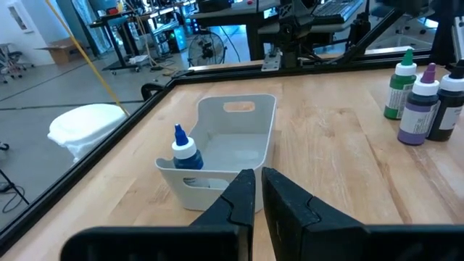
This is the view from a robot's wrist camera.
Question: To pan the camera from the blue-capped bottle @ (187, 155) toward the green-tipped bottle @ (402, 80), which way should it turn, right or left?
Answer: right

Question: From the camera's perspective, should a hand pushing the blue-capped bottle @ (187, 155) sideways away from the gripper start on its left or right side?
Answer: right

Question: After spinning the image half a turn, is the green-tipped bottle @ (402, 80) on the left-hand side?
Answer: yes

